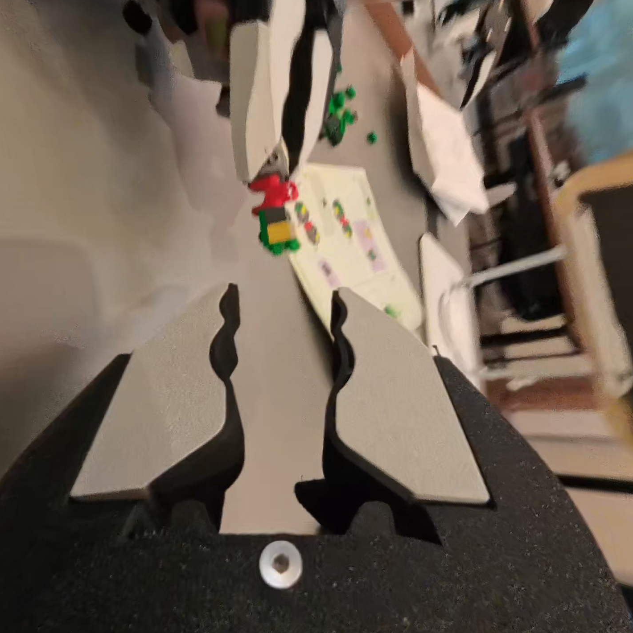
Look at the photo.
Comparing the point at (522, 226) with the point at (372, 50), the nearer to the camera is the point at (372, 50).
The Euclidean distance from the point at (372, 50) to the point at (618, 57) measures 534.5 cm.
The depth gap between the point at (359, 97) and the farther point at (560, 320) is 278.8 cm.
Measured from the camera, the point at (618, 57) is 413.6 cm away.
